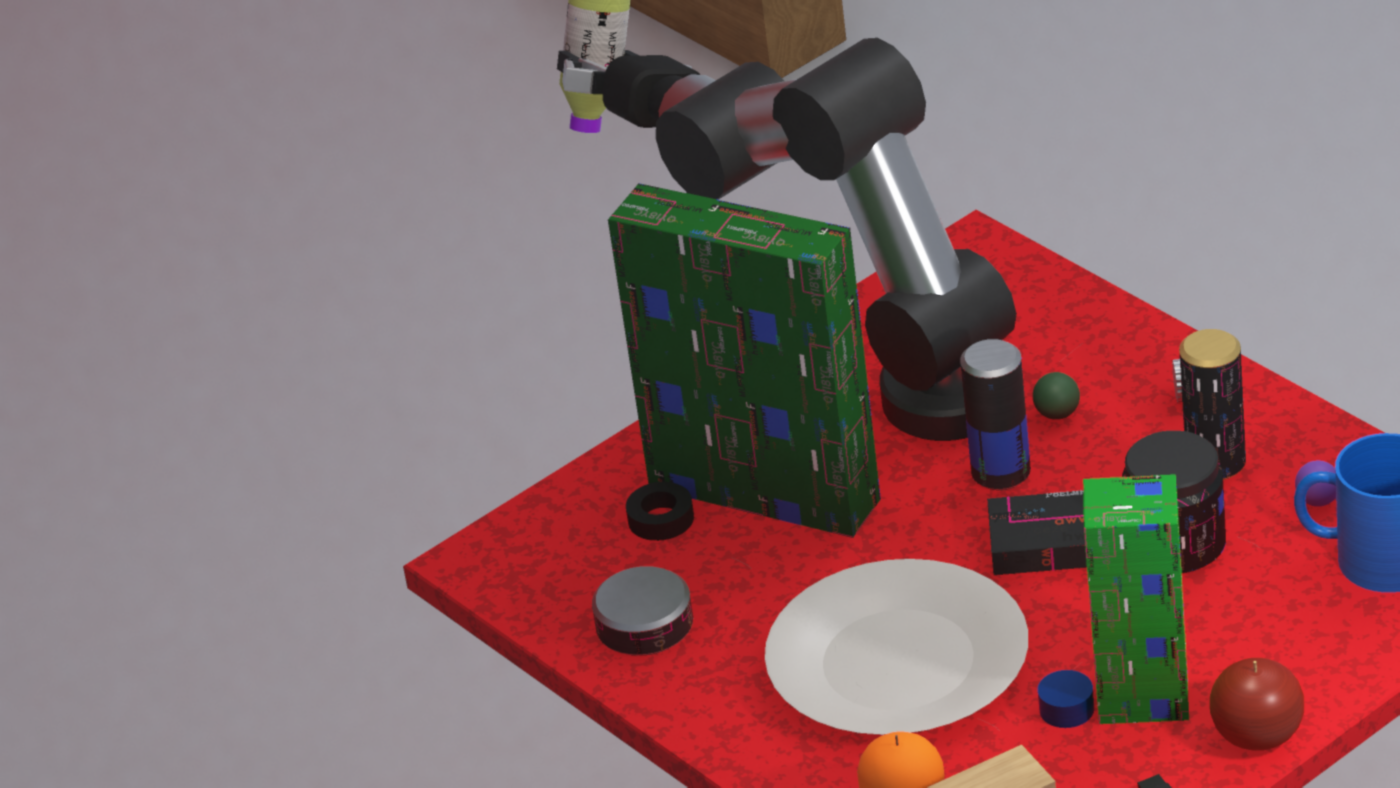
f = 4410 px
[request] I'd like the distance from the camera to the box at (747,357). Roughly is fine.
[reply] 3.8m
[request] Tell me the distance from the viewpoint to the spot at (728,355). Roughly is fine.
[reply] 3.8m
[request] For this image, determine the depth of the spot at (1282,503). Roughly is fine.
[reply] 3.8m
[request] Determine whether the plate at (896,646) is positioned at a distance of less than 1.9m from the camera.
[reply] no
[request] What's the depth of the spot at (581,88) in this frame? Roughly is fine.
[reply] 4.1m
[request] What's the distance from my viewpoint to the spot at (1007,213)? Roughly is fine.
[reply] 5.4m
